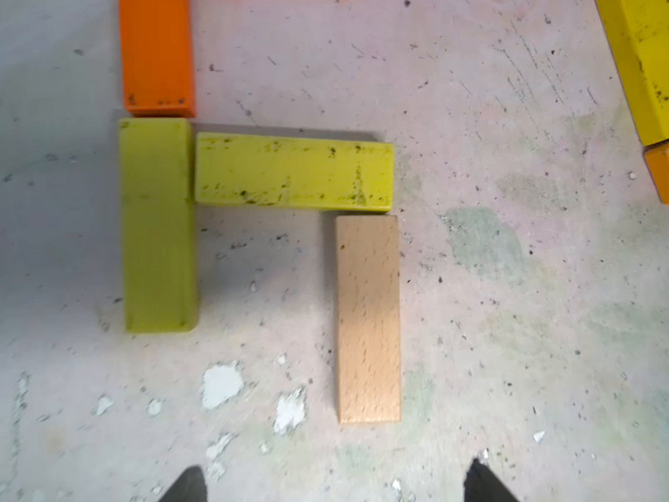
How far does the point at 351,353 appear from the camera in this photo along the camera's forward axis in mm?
178

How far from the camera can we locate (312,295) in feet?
0.62

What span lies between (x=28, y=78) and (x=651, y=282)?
1.044 feet

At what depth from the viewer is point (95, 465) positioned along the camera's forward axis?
0.18m

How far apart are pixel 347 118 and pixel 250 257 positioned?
79 mm

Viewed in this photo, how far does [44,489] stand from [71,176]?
0.13 metres

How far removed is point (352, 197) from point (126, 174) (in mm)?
98

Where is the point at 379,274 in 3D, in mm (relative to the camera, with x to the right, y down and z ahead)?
(20, 10, 180)

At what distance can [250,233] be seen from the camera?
18.8 centimetres

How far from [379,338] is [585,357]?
11.1cm

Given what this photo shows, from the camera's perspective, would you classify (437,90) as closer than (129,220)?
No

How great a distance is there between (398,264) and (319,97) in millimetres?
84

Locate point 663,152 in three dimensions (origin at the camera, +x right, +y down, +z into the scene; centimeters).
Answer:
(16.1, -4.5, 19.2)

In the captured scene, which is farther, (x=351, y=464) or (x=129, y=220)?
(x=351, y=464)

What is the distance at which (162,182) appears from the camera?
17.2cm

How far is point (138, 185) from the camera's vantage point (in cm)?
17.1

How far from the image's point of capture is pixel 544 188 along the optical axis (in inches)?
7.87

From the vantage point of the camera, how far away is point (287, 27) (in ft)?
0.62

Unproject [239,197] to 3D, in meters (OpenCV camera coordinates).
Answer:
(-0.042, -0.022, 0.174)

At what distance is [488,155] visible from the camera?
0.20 meters
